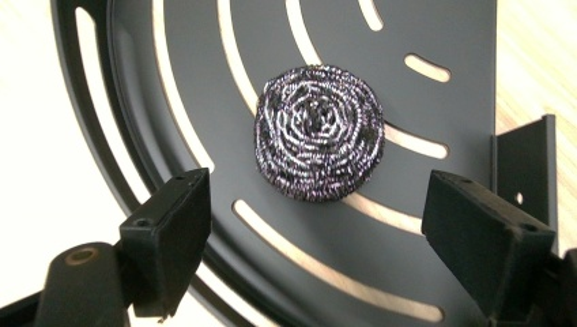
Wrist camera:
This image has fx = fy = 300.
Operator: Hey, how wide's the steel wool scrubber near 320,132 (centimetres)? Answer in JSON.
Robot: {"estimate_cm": 5}
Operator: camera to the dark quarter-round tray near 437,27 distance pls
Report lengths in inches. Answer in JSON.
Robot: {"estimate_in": 6}
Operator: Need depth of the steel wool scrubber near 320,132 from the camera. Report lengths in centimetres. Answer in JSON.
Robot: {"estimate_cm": 12}
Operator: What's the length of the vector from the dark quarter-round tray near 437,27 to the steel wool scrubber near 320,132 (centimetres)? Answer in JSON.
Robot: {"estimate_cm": 10}
